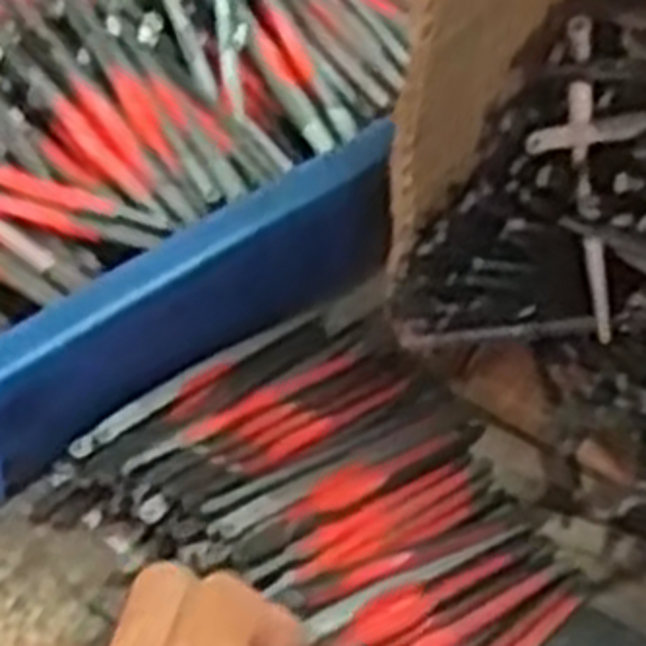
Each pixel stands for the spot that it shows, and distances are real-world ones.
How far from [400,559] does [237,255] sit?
107 mm

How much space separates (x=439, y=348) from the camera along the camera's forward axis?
491mm

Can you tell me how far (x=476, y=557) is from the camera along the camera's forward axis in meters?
0.43

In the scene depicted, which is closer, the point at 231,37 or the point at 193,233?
the point at 193,233

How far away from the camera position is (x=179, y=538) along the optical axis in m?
0.42

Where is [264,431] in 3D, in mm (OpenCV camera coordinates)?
(-18, 34, 445)

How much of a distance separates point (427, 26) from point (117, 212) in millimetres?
112

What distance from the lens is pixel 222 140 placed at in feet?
1.53

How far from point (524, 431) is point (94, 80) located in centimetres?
18.4

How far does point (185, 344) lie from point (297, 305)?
57 mm

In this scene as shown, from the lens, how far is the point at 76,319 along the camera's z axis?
408 millimetres

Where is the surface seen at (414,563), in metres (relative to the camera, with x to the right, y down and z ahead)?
(0.027, 0.072, 0.423)

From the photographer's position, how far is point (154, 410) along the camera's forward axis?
0.47m

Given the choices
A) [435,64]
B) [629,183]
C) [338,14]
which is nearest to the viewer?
[435,64]

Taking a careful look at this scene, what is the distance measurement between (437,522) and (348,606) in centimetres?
4.5

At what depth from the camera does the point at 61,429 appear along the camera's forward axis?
45.2cm

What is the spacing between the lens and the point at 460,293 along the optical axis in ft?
1.49

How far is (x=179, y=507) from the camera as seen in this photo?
1.379 ft

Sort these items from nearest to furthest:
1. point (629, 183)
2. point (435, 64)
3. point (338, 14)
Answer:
point (435, 64)
point (629, 183)
point (338, 14)

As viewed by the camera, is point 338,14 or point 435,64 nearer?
point 435,64

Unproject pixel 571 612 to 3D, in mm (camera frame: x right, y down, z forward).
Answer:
(75, 88, 433)

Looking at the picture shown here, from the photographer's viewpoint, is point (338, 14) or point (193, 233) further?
point (338, 14)

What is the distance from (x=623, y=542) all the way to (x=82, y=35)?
0.24m
